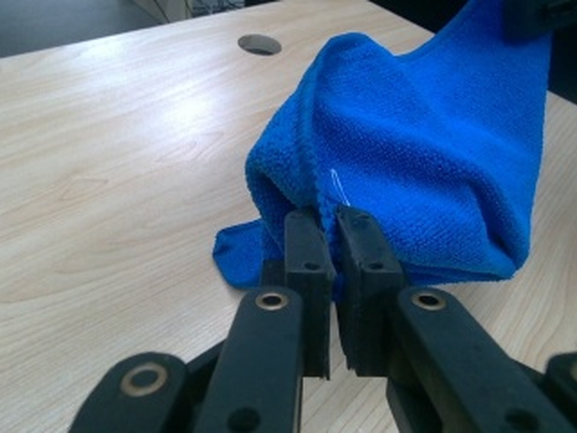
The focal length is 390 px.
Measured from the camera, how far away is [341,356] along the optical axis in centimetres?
21.0

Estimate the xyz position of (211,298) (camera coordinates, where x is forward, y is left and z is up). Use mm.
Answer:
(221, 43, -46)

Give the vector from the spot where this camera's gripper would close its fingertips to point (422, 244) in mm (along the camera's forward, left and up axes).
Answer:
(28, -39, -3)

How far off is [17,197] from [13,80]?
0.141 m

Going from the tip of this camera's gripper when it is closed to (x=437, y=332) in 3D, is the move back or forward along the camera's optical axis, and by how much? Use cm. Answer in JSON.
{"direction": "back", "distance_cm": 5.2}

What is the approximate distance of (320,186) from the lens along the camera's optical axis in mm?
110

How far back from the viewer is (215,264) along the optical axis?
237 millimetres

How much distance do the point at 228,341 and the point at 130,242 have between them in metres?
0.195

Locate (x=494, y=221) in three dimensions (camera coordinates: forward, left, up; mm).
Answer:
(163, -86, -2)

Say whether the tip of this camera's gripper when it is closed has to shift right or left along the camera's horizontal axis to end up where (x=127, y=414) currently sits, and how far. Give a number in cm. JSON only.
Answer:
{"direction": "left", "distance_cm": 3.0}

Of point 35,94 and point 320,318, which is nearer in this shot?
point 320,318

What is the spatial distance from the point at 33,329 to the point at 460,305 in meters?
0.206

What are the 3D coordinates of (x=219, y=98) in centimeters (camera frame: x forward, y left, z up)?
(35.4, 6.3, 10.7)

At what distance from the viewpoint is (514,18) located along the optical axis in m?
0.216

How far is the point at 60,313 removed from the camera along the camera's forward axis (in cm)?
20.2

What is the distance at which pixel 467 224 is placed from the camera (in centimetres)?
14.8

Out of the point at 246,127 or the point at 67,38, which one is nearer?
the point at 246,127

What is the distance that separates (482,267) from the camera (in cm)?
16.2

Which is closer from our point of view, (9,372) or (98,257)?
(9,372)

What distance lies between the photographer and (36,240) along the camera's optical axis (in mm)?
227

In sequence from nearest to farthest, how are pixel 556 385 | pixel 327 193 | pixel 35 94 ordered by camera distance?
pixel 556 385
pixel 327 193
pixel 35 94

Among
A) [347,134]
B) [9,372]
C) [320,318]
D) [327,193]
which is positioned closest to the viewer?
[320,318]

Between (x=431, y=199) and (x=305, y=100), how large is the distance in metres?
0.061

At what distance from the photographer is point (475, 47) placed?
0.219 meters

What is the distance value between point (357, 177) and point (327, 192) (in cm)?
2.8

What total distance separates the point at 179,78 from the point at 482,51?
0.258 meters

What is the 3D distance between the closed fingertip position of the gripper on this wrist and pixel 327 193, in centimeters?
1.5
